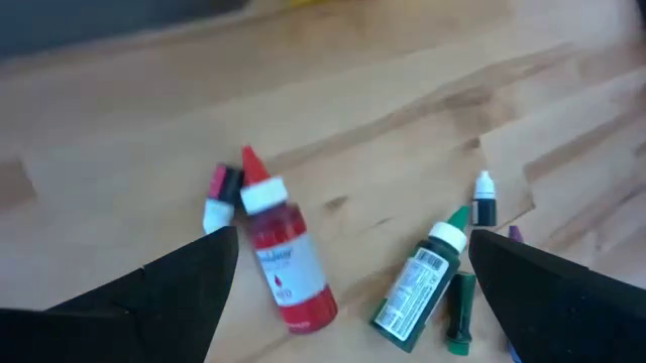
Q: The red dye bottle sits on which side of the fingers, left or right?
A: Left
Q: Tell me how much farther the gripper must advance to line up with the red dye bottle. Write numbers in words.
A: Seven centimetres
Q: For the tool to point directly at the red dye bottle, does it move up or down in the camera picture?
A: Down
